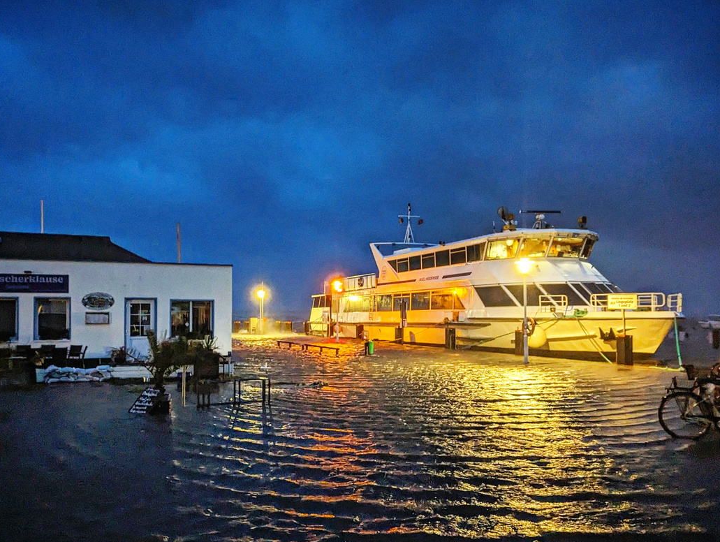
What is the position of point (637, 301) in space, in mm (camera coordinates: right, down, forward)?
(10285, 1171, 21370)

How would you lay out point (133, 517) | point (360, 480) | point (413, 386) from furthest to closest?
point (413, 386) > point (360, 480) > point (133, 517)

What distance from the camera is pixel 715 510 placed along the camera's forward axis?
522 cm

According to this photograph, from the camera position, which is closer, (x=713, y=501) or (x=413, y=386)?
(x=713, y=501)

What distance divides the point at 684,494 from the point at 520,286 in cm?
1997

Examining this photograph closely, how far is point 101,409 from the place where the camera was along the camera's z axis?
10.0m

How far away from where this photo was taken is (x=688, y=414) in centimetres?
830

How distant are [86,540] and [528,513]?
12.5 ft

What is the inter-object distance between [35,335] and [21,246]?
6217 mm

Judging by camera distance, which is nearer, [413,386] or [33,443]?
[33,443]

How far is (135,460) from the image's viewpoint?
6.55 m

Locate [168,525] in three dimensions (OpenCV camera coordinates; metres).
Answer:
(-1.64, 2.19, 4.62)

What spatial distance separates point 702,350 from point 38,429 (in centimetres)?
3484

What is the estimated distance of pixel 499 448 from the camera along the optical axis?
7454 millimetres

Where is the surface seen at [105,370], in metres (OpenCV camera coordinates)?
(-6.77, 2.65, 14.38)

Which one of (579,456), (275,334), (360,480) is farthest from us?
(275,334)

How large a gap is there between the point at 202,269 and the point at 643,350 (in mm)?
16495

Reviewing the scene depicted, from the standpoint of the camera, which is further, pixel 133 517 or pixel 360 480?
pixel 360 480

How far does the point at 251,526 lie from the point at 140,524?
38.0 inches

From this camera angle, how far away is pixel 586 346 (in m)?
22.4

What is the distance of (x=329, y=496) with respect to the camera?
5.48 meters

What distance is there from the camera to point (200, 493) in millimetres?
5437

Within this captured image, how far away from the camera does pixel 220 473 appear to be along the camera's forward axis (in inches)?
240
